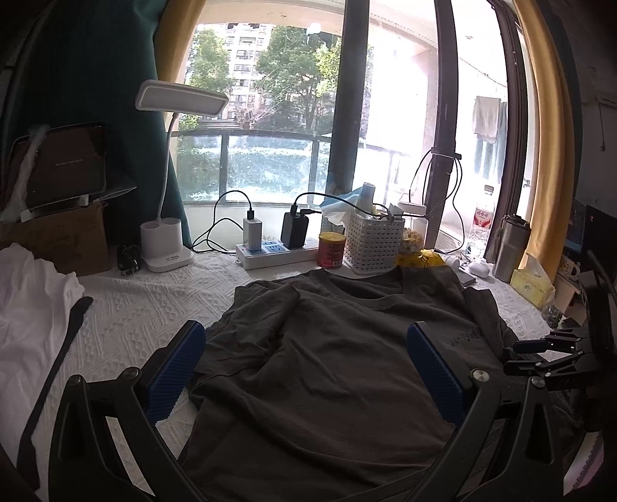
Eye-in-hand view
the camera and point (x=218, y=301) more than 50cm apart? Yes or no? No
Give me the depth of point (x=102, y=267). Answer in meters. Point (x=102, y=267) sits about 0.323m away.
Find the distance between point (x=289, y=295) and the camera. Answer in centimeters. Its depth is about 31.2cm.
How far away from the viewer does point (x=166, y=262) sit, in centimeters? I'd say 38.9cm.
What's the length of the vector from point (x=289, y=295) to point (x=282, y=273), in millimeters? That's roughly 137mm.
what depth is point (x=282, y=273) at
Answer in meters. It's about 0.446m away.
